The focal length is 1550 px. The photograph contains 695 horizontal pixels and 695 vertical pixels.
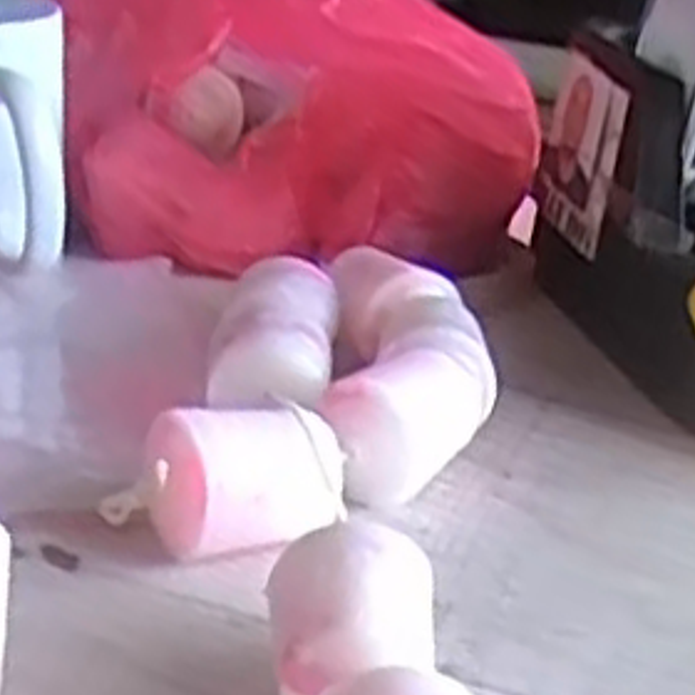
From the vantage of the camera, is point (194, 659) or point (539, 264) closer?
point (194, 659)

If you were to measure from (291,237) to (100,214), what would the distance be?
0.253 ft

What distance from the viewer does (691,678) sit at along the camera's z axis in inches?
14.87

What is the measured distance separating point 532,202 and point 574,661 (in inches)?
11.91

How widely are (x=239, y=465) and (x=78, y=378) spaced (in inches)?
5.95

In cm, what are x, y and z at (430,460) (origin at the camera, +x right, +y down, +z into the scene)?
(2.3, 3.1, 43.1)

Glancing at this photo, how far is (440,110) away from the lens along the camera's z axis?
62.8cm

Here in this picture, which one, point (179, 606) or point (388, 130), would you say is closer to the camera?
point (179, 606)

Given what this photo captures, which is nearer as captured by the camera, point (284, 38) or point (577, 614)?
point (577, 614)

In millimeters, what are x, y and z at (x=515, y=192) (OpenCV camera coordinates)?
(69, -64, 646)

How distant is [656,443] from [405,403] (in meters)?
0.111

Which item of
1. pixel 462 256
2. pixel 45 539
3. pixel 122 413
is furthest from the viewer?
pixel 462 256

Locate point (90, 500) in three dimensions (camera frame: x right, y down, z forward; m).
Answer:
(-0.069, 0.041, 0.419)

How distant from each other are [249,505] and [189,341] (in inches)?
6.82

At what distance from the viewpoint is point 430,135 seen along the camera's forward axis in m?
0.616

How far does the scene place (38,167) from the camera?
0.564 meters

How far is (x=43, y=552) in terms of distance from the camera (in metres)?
0.413

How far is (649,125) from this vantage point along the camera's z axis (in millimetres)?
570

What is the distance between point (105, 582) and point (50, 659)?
36 millimetres

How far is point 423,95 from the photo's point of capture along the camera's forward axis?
62.8 cm

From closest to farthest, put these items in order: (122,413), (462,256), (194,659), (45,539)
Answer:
1. (194,659)
2. (45,539)
3. (122,413)
4. (462,256)

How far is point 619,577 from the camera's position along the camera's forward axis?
421 mm

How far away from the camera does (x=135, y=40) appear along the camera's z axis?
0.662 metres
